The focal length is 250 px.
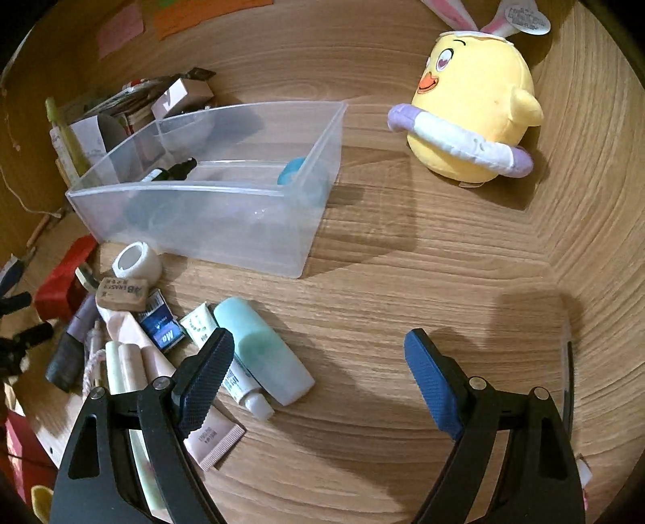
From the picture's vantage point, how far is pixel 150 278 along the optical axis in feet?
0.52

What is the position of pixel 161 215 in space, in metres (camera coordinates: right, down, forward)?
(-0.105, -0.036, 0.142)

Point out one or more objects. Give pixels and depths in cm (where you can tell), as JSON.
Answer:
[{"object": "mint-green bottle", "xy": [264, 350], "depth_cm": 12.0}, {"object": "clear plastic bin", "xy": [201, 213]}]

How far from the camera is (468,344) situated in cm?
12.7

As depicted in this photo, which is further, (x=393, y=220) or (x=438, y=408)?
(x=393, y=220)

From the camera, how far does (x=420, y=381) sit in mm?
91

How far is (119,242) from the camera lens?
0.20m

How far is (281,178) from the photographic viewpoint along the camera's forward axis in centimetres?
19.5

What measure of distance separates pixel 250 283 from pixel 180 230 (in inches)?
2.43

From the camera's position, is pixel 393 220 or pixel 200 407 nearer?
pixel 200 407

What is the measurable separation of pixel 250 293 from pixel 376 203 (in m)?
0.13

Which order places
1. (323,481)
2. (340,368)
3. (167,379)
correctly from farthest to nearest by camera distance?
(340,368)
(323,481)
(167,379)

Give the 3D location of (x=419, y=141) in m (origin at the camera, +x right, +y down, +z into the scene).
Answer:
(0.096, -0.119, 0.199)

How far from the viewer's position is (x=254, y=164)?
26.5 cm

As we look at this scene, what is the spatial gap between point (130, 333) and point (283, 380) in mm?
108

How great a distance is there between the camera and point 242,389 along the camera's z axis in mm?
108

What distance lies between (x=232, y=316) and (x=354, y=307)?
0.07 metres

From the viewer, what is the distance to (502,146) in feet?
0.46
